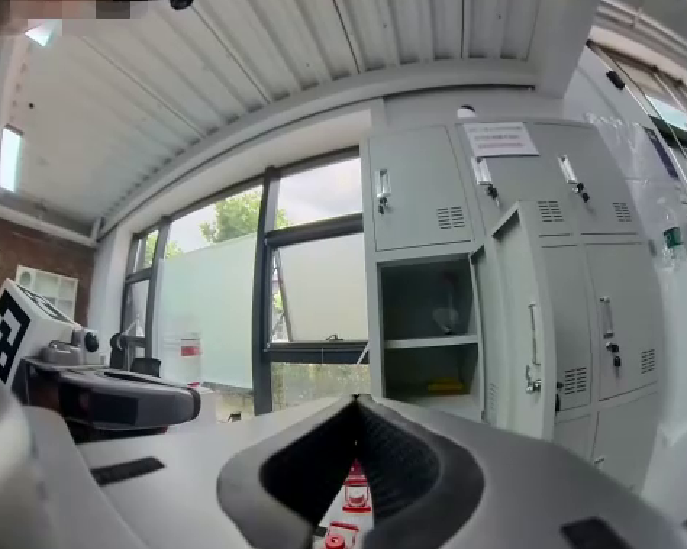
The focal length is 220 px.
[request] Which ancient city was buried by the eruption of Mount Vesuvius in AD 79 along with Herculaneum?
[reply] Pompeii
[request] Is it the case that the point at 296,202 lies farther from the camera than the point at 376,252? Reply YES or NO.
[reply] YES
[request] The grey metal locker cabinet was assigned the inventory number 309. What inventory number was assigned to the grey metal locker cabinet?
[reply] The grey metal locker cabinet was assigned the inventory number 309.
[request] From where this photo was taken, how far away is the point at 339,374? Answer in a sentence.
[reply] Seen from the camera, the point at 339,374 lies at a depth of 1.362 metres.
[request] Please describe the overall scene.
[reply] The photo shows an indoor room with a pale ribbed ceiling and large dark-framed windows, through which greenery is visible. A bank of grey metal lockers stands to the right of the windows, with one compartment open to reveal its shelves. A grey and black gripper occupies the foreground, with red objects visible between its fingers.
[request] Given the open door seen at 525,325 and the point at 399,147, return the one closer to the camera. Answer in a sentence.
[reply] Of the open door seen at 525,325 and the point at 399,147, the lower depth value goes to the open door seen at 525,325.
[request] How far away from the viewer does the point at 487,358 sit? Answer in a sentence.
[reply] Looking through the camera, the point at 487,358 is about 0.416 metres away.
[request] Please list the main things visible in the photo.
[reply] Grey lockers, windows, ceiling, robot gripper, red objects, tree outside
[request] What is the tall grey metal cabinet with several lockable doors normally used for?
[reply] Storing belongings securely
